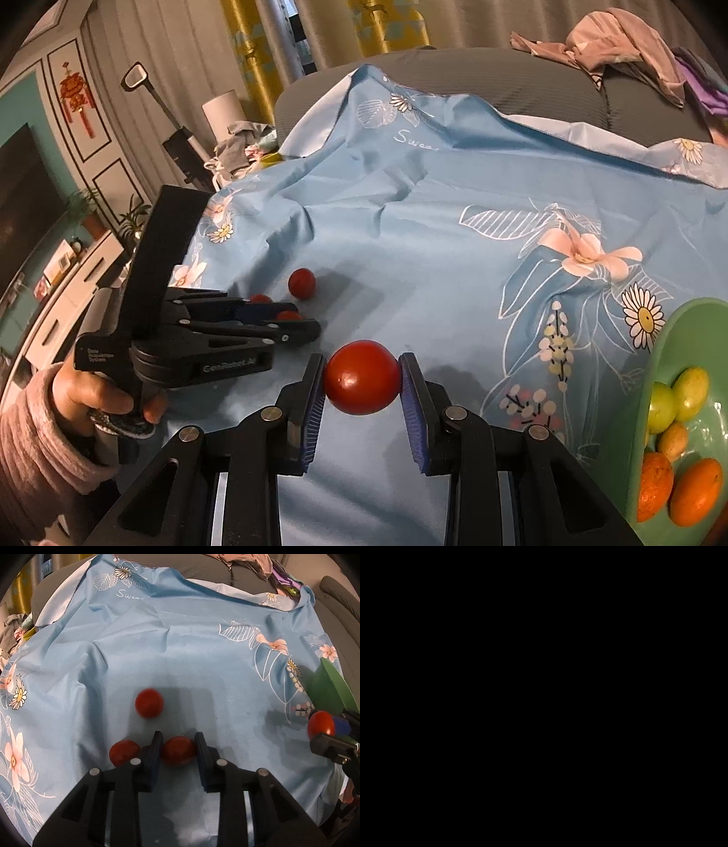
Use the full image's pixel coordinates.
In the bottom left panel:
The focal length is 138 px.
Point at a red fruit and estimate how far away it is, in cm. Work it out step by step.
Location: (178, 750)
Edges: (174, 736), (182, 764)
Apparent span = √((182 − 174)² + (764 − 736)²) = 29 px
Physical span ≈ 2.3 cm
Distance from the camera = focal length × physical span ÷ apparent span = 138 × 2.3 ÷ 29 = 10.9 cm
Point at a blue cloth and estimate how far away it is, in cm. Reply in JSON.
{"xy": [180, 662], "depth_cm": 17.9}
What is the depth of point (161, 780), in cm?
10.5
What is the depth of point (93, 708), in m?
0.11
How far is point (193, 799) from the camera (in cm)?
9.8
